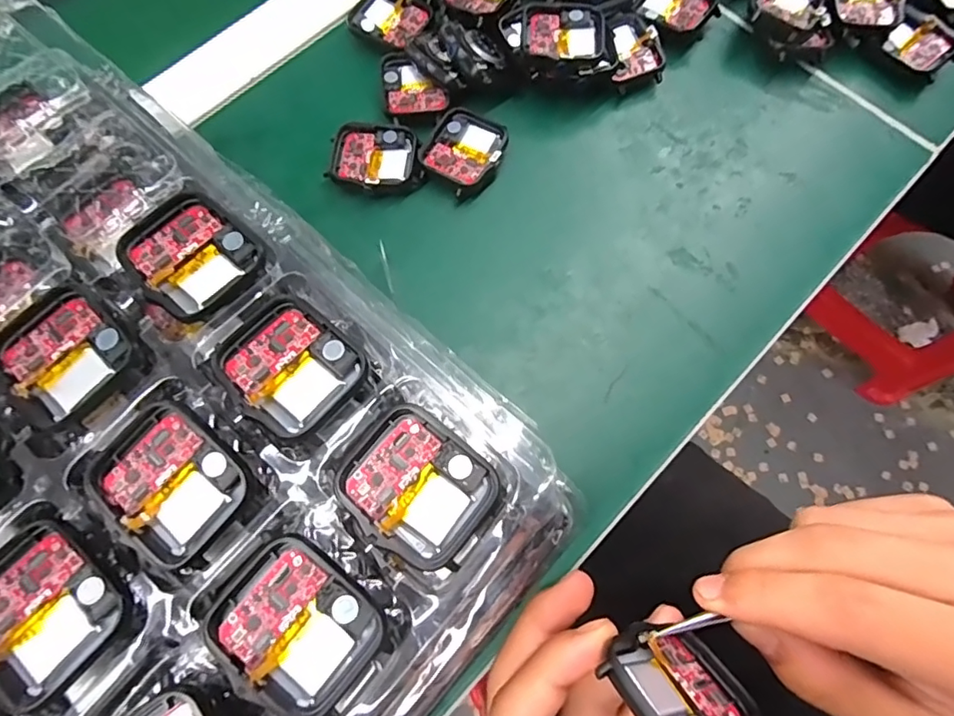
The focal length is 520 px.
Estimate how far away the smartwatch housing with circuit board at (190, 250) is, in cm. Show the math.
Edge pixels: (149, 299), (243, 225)
Actual size ≈ 4.2 cm
Size in pixels = √((243 − 149)² + (299 − 225)²) = 120 px
Depth = focal length × actual size / size in pixels = 520 × 4.2 / 120 = 18.2 cm
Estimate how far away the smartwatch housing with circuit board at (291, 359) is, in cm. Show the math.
Edge pixels: (244, 328), (331, 415)
Actual size ≈ 4.0 cm
Size in pixels = √((331 − 244)² + (415 − 328)²) = 123 px
Depth = focal length × actual size / size in pixels = 520 × 4.0 / 123 = 16.9 cm
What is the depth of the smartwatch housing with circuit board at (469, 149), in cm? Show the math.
Edge pixels: (503, 126), (456, 197)
Actual size ≈ 4.5 cm
Size in pixels = √((503 − 456)² + (197 − 126)²) = 85 px
Depth = focal length × actual size / size in pixels = 520 × 4.5 / 85 = 27.5 cm
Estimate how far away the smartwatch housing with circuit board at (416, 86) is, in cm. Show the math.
Edge pixels: (383, 93), (449, 93)
Actual size ≈ 3.6 cm
Size in pixels = 449 − 383 = 66 px
Depth = focal length × actual size / size in pixels = 520 × 3.6 / 66 = 28.4 cm
